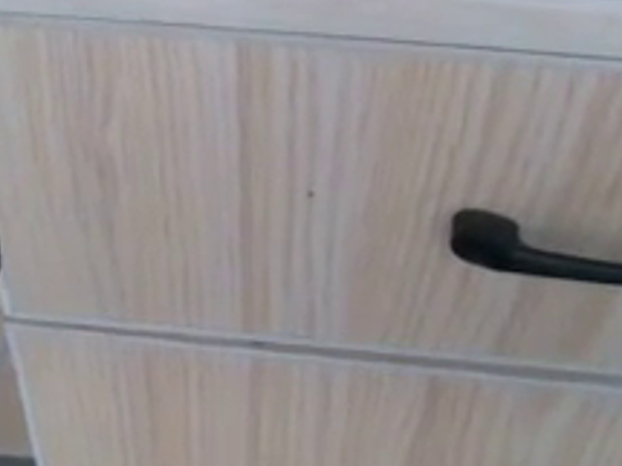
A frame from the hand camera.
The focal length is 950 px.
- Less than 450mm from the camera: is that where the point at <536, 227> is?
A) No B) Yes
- B) Yes
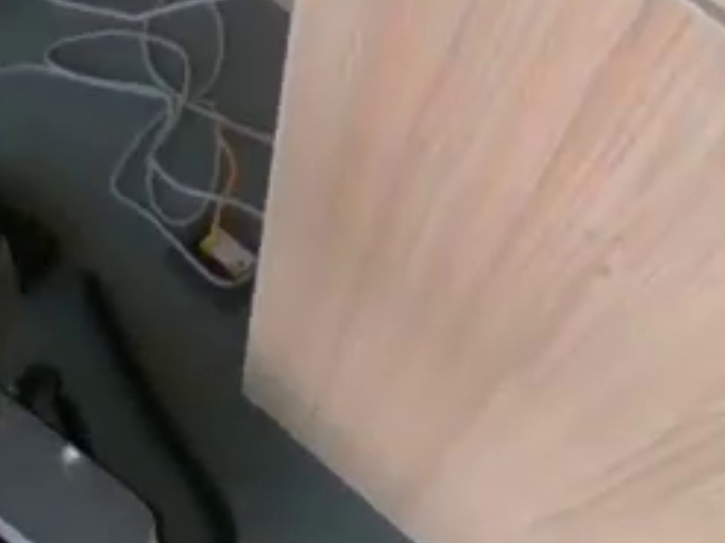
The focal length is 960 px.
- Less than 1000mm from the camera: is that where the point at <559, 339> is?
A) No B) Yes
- B) Yes
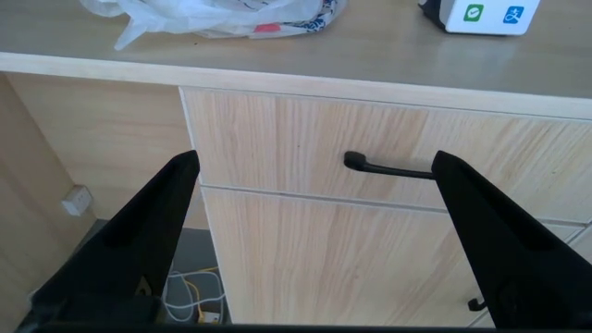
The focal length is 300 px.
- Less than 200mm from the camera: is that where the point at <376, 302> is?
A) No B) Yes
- A) No
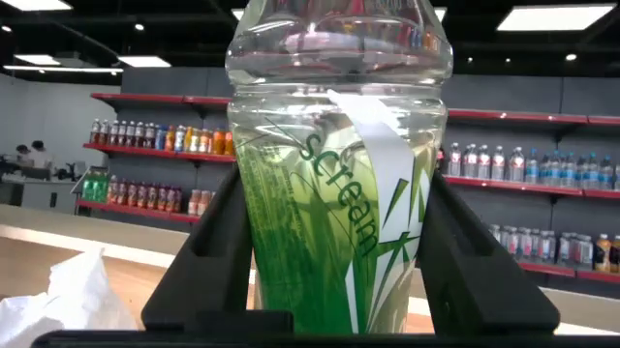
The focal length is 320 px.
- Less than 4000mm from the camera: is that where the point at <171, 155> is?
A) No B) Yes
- B) Yes
